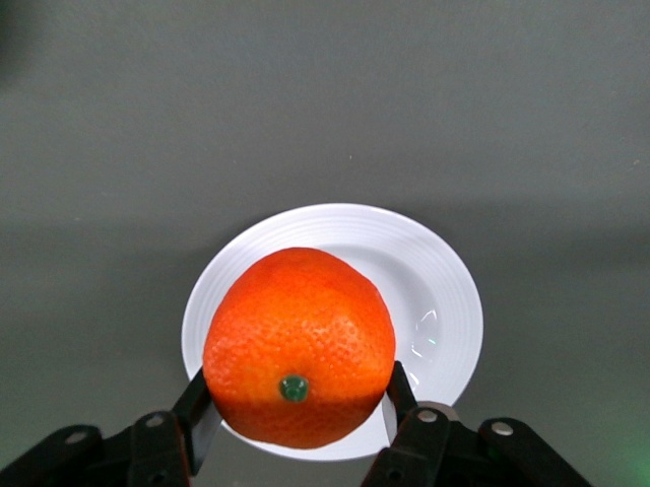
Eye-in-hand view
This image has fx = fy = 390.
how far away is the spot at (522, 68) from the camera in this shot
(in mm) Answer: Roughly 272 millimeters from the viewpoint.
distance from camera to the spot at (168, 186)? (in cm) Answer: Its depth is about 28.2 centimeters.
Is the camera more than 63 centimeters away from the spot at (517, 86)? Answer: nope
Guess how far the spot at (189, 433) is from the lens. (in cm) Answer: That's 12.2 centimeters.
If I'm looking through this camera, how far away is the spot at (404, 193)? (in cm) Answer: Roughly 29.6 centimeters.
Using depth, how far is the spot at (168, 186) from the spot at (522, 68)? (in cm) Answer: About 26.4 centimeters.
